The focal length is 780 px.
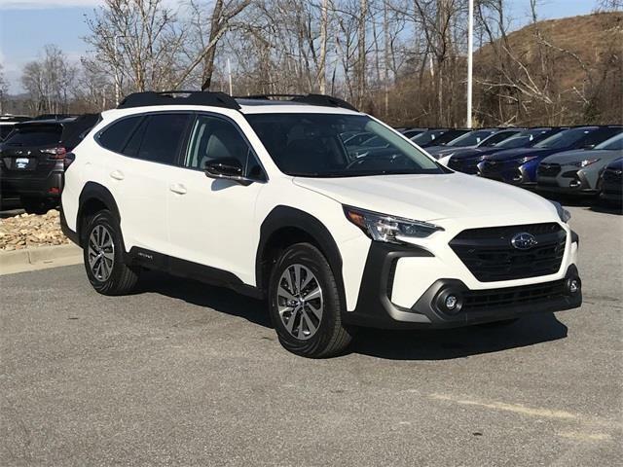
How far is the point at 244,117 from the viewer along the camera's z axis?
6.18 meters

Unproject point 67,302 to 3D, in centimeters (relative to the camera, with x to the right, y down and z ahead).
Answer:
(-226, 64, 723)

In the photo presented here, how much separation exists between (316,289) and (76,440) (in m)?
1.86

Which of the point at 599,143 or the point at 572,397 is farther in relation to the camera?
the point at 599,143

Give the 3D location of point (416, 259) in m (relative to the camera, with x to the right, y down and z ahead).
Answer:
(0.64, 0.16, 4.78)

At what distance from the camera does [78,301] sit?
7254 millimetres

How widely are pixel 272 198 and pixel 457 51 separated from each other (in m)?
38.4

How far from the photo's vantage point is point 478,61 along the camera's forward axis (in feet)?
153

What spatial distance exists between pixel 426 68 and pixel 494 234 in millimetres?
43392

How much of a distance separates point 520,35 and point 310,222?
49.8m

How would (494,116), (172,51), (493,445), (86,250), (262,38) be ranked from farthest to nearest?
1. (494,116)
2. (262,38)
3. (172,51)
4. (86,250)
5. (493,445)

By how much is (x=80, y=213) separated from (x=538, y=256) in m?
4.60

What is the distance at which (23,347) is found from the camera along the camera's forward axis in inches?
228

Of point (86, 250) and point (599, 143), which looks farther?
point (599, 143)

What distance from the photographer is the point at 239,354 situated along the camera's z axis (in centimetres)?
552

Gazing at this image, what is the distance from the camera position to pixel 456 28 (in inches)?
1628

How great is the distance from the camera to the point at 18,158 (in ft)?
42.3

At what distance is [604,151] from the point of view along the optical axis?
1441cm

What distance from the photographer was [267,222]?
5559 millimetres

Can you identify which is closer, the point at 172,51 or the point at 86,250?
the point at 86,250

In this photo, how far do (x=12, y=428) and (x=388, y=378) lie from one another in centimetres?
225

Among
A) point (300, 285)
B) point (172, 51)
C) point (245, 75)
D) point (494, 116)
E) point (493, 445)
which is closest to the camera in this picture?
point (493, 445)

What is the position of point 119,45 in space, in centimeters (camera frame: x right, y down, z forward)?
(-334, -327, 1354)
